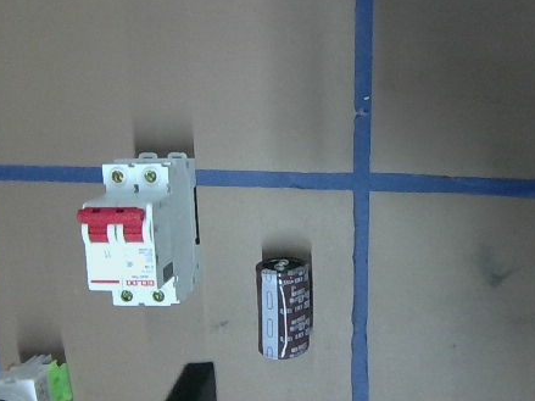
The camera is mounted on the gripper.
Does the white circuit breaker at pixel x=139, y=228 appear somewhere other than right of the photo's centre? yes
To slide the white circuit breaker to the nearest side edge of the photo, which way should it move, right or left? left
